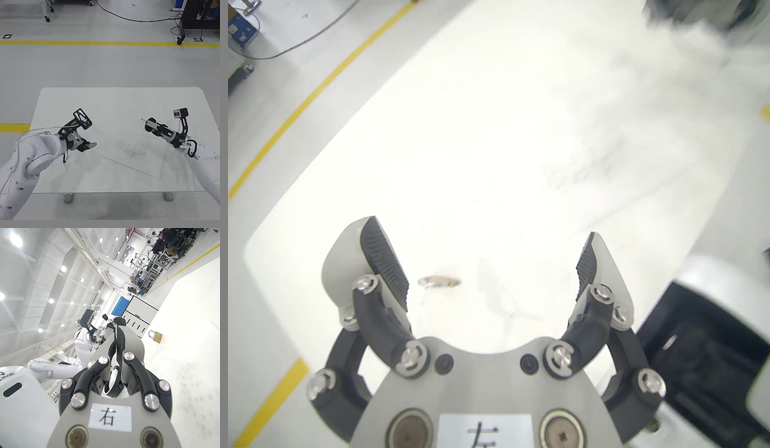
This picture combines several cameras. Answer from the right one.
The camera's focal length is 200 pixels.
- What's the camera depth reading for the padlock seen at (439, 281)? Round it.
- about 29 centimetres
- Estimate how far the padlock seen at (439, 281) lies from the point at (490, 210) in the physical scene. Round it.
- about 13 centimetres
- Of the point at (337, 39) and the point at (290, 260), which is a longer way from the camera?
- the point at (337, 39)
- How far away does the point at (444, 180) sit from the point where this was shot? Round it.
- about 33 centimetres
